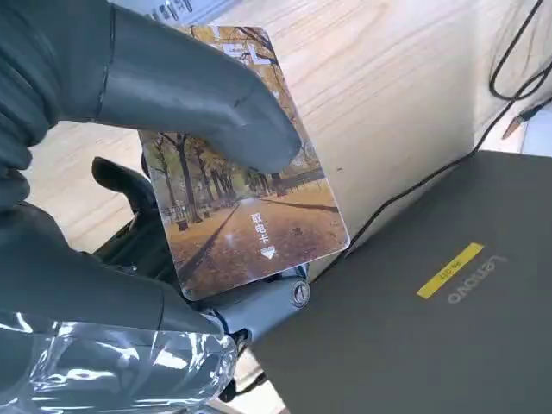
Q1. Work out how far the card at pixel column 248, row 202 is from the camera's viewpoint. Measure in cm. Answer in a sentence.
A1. The camera is separated from the card at pixel column 248, row 202 by 12.2 centimeters.

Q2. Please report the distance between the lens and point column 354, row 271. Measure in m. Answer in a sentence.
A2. The range from the camera to point column 354, row 271 is 0.384 meters.

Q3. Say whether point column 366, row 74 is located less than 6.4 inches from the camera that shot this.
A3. no

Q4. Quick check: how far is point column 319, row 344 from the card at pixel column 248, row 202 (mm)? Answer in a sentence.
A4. Going straight from point column 319, row 344 to the card at pixel column 248, row 202 covers 237 millimeters.

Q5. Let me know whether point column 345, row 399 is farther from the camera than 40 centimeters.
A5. no

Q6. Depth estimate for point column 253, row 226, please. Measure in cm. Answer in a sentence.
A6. Looking through the camera, point column 253, row 226 is about 12.1 centimeters away.

